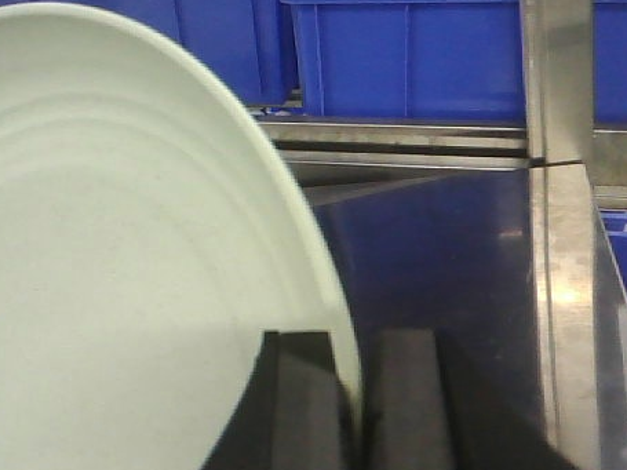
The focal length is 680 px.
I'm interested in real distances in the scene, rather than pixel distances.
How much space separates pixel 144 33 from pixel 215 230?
48 millimetres

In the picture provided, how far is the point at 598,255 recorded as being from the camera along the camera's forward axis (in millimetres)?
543

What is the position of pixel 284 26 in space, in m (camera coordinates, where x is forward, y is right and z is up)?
(0.844, -0.036, 0.261)

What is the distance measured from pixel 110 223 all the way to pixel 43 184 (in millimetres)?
20

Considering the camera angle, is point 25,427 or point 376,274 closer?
point 25,427

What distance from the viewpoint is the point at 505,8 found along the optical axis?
683 millimetres

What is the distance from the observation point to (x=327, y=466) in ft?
0.274

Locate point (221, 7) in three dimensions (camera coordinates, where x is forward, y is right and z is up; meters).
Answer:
(0.837, -0.114, 0.281)

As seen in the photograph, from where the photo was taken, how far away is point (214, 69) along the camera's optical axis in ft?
2.906

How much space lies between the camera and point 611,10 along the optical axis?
662 mm

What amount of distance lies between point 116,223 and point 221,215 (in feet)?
0.125

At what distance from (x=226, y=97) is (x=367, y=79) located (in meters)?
0.643

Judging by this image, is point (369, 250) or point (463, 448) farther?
point (369, 250)

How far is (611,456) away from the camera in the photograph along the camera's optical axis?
1.254 ft

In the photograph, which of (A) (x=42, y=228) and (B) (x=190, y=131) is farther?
(A) (x=42, y=228)

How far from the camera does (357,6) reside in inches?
28.25

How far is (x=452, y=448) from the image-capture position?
0.280 feet
